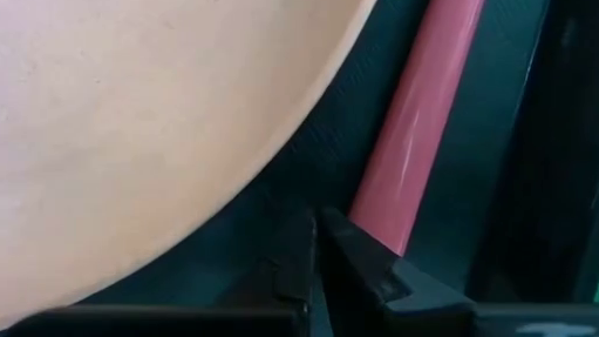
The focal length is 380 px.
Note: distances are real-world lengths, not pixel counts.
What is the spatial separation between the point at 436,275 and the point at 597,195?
45 mm

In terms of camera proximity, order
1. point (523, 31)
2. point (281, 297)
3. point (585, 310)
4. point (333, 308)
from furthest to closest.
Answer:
1. point (523, 31)
2. point (333, 308)
3. point (281, 297)
4. point (585, 310)

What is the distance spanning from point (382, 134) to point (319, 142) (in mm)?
18

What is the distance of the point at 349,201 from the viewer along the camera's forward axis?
11.1 cm

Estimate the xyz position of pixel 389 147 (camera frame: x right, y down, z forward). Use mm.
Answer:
(24, -6, 102)

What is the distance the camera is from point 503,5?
0.357 feet

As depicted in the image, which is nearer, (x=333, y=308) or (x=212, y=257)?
(x=333, y=308)

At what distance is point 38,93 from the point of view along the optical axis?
10.8 centimetres

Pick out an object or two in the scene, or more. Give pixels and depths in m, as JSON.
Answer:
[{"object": "pink-handled fork", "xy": [419, 119], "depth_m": 0.100}]

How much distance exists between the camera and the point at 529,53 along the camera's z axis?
0.110 metres

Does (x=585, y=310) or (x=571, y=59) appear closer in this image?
(x=585, y=310)

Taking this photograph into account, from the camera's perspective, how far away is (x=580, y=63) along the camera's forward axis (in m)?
0.103

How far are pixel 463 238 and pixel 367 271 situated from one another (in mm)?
57

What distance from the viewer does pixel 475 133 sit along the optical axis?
0.366 ft

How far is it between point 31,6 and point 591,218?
0.162 m

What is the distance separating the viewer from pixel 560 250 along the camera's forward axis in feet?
0.330

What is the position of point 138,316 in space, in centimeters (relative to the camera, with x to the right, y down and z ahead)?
(-1.5, 1.4, 3.5)

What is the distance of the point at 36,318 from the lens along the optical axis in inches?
1.40
